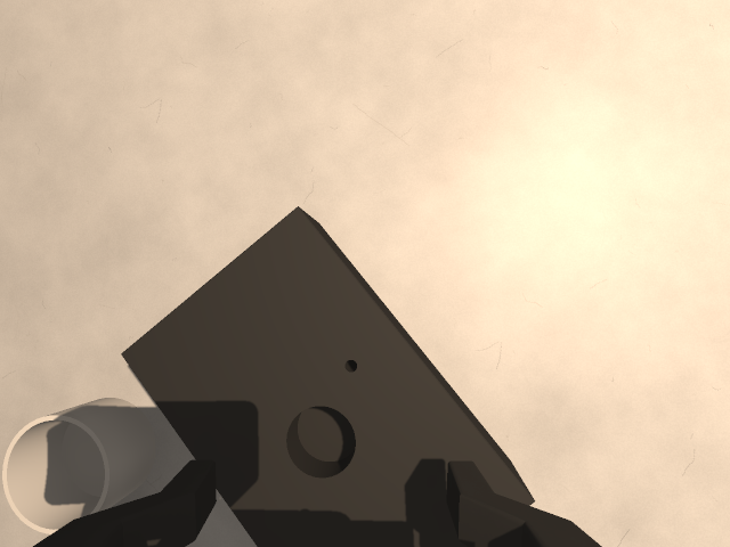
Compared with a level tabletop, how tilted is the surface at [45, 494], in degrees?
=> Approx. 90 degrees
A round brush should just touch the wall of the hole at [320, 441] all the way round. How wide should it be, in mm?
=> Approx. 30 millimeters
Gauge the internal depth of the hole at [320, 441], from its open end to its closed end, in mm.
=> Approx. 18 millimeters
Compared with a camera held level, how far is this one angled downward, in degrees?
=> Approx. 83 degrees
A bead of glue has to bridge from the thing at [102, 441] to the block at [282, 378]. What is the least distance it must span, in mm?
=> Approx. 37 millimeters
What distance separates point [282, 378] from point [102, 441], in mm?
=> Approx. 95 millimeters
